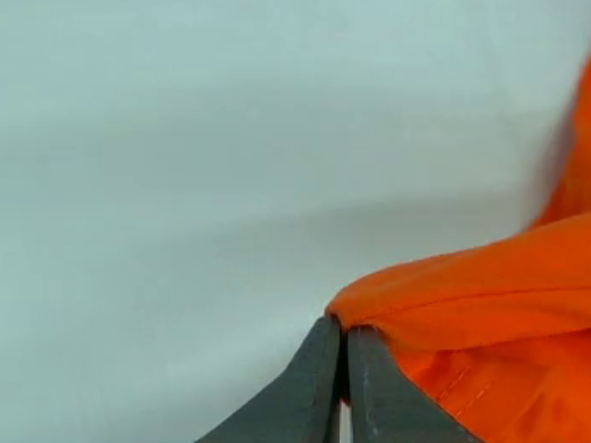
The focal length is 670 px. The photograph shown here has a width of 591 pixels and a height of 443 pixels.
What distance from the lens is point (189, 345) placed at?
324mm

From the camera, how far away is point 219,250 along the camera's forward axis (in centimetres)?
33.7

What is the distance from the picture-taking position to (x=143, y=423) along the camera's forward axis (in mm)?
315

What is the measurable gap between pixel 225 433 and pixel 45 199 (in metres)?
0.289

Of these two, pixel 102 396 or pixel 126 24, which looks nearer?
pixel 102 396

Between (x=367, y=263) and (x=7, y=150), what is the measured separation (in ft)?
0.629

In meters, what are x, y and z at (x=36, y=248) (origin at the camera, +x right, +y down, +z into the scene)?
(-0.127, 0.014, 0.338)

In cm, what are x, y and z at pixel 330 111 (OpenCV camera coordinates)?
(1.9, -5.8, 35.7)

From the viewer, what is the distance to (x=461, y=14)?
0.372m

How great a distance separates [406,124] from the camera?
35.5 centimetres

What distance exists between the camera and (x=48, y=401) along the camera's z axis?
0.319 meters

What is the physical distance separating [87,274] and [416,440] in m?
0.281

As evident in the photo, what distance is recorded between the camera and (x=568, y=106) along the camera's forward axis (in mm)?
358

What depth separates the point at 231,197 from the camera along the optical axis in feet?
1.129

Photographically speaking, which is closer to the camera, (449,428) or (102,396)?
(449,428)

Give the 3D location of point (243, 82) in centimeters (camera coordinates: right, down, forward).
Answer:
(-2.7, -7.3, 36.2)

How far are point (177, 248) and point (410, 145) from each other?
131 millimetres

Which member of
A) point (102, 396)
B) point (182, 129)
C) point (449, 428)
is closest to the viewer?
point (449, 428)

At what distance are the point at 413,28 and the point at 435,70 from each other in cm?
2.8

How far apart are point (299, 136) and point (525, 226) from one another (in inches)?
5.00

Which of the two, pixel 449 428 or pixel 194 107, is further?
pixel 194 107

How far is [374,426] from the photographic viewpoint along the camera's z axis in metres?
0.084

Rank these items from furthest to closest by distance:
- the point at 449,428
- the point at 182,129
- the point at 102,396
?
the point at 182,129 → the point at 102,396 → the point at 449,428
